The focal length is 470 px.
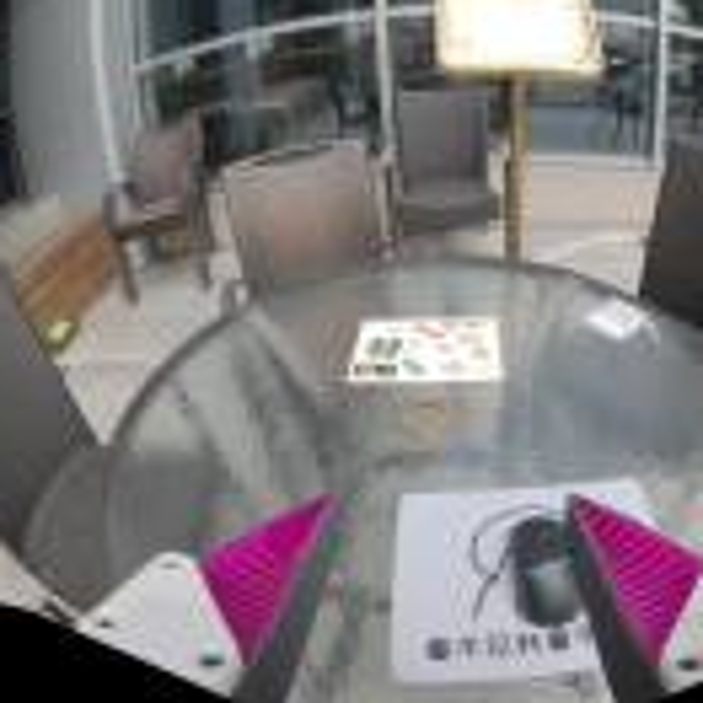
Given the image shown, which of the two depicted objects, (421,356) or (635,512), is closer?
(635,512)

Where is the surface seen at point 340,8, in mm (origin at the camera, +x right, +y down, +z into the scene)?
(-188, -2187, 2443)

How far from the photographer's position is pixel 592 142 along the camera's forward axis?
2629mm

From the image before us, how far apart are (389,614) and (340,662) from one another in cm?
6.8

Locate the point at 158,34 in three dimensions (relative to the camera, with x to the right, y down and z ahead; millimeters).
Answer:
(-1581, -2239, 2645)

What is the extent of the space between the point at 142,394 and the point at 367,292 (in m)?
0.445

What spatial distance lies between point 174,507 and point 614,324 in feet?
2.298

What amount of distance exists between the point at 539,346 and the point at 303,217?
3.402 ft

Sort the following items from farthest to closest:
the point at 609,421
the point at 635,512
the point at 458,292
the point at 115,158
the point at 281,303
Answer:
the point at 115,158 → the point at 281,303 → the point at 458,292 → the point at 609,421 → the point at 635,512

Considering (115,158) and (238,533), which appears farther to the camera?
(115,158)

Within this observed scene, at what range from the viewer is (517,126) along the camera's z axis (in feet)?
3.638

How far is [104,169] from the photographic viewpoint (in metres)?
2.754

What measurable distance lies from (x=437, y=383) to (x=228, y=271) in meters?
2.565

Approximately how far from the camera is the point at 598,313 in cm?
70.5

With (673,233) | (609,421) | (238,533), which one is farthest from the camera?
(673,233)

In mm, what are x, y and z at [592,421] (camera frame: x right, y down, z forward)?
(296, 92, 527)

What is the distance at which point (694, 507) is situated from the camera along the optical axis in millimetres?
387

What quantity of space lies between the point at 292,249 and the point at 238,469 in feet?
3.480

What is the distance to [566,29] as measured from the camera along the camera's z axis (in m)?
0.913

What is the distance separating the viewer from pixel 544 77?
95.5 centimetres

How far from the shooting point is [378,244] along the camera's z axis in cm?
157.5

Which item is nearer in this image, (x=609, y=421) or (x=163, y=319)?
(x=609, y=421)

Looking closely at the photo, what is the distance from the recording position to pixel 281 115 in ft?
9.752
